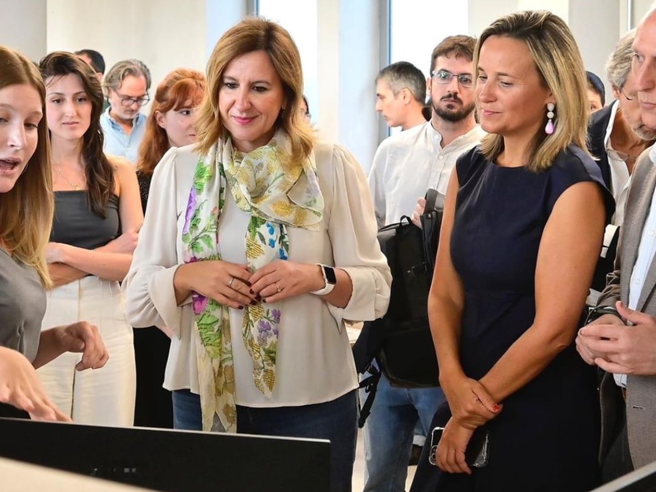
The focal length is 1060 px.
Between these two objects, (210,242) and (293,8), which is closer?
(210,242)

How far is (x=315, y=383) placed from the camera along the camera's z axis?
254 centimetres

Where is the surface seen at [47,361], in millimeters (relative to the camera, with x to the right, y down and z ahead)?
(-573, 236, 2146)

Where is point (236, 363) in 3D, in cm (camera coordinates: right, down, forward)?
(-22, 28, 253)

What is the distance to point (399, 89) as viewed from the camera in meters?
5.76

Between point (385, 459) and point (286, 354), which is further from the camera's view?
point (385, 459)

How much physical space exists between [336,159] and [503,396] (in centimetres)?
75

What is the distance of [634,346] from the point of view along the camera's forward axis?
1957 millimetres

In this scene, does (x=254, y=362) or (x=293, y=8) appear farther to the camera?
(x=293, y=8)

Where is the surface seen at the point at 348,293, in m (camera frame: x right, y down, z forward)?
(0.05, 0.11, 2.54)

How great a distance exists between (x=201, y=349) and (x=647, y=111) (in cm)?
115

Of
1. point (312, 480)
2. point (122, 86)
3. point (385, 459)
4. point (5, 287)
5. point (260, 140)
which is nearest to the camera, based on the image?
point (312, 480)

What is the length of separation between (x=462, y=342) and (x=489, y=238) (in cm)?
26

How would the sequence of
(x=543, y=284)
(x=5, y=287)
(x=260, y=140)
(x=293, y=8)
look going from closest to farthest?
(x=5, y=287) < (x=543, y=284) < (x=260, y=140) < (x=293, y=8)

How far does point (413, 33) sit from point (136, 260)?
5.87 metres

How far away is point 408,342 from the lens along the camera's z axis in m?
3.01

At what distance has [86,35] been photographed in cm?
950

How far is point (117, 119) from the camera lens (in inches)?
222

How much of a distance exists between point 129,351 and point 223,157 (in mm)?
922

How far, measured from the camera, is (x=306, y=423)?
2.55m

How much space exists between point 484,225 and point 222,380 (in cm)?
72

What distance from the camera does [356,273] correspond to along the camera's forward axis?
257 centimetres

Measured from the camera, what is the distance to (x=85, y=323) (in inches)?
84.4
